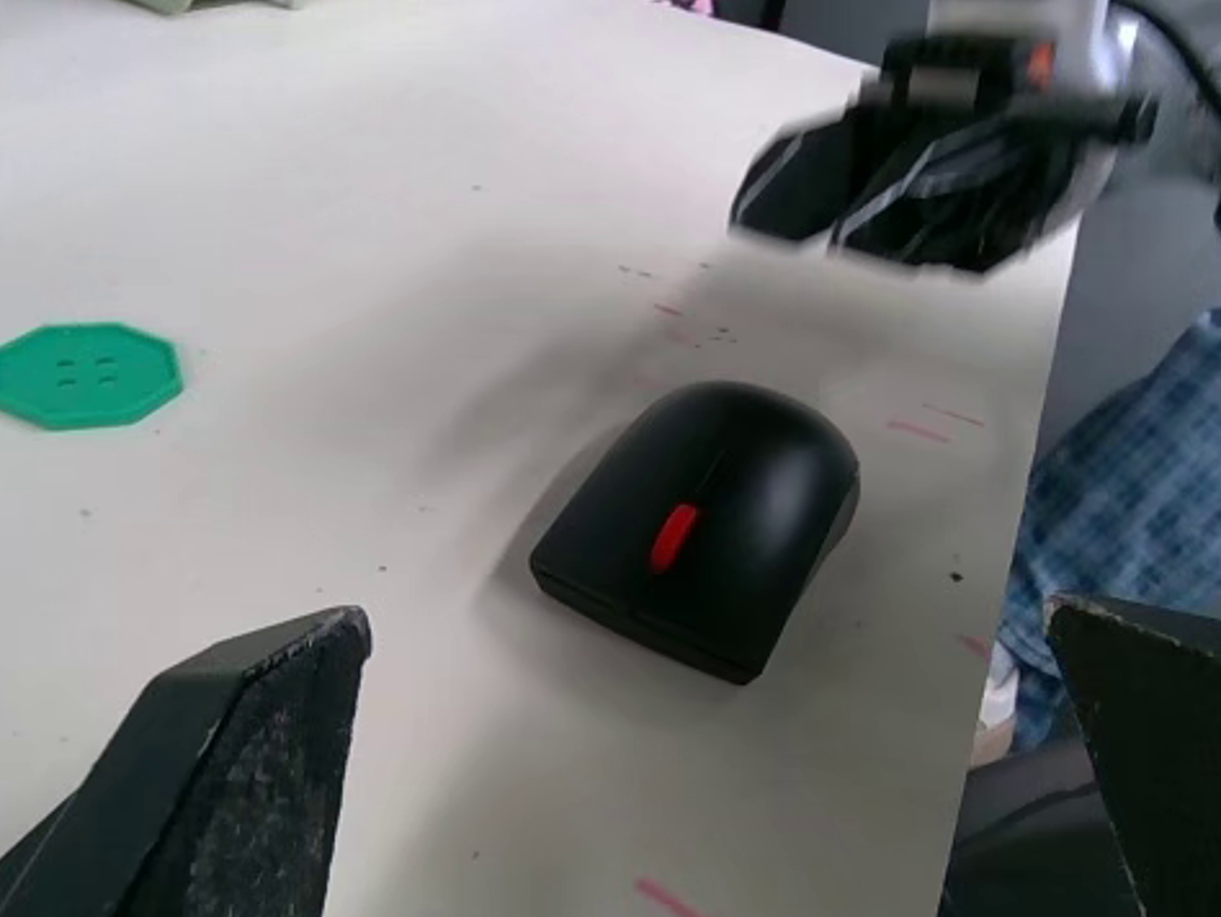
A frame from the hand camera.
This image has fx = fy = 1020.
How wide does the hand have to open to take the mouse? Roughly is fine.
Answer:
That'd be about 0.06 meters.
